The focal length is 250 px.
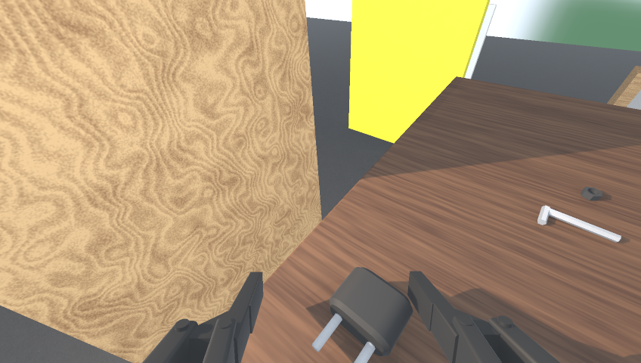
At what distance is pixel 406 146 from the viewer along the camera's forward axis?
24.8 cm

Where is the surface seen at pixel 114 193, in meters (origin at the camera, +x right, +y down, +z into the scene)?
(-0.270, 0.016, 0.331)

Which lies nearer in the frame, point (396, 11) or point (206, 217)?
point (206, 217)

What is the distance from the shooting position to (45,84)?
24.5 cm

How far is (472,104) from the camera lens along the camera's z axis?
303mm

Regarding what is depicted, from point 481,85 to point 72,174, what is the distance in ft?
1.699

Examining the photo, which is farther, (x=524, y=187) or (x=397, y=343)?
(x=524, y=187)

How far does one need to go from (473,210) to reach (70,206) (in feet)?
1.388

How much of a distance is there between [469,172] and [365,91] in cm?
158.6

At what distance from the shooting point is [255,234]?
24.00 inches

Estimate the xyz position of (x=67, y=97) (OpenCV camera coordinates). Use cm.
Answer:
(-26.1, -8.6, 26.1)

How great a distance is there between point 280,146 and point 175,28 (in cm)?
28.3

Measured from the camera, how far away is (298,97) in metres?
0.542

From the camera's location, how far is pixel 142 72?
304 mm

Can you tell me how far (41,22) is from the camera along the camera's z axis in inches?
9.02

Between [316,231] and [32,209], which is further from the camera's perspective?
[32,209]

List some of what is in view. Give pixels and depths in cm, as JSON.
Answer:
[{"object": "hex key", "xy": [575, 222], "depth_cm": 17.0}, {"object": "plug", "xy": [367, 313], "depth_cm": 11.5}, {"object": "nut", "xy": [591, 193], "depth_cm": 18.5}]

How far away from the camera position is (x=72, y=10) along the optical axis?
24.1 cm
